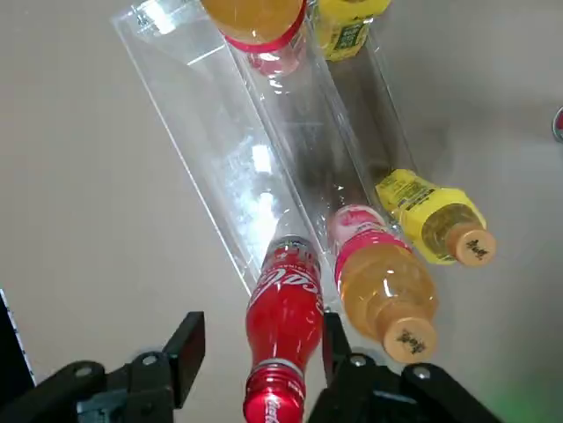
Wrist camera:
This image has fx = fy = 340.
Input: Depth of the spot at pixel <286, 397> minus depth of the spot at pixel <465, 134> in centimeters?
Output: -28.8 centimetres
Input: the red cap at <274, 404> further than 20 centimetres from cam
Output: no
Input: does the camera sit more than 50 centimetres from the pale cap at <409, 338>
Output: no
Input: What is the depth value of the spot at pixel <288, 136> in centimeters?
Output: 44.7 centimetres
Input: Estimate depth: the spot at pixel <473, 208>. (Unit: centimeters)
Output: 28.6 centimetres
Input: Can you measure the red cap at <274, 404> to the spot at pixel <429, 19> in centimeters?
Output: 44.8 centimetres
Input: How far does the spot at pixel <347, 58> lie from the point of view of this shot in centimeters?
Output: 42.2 centimetres
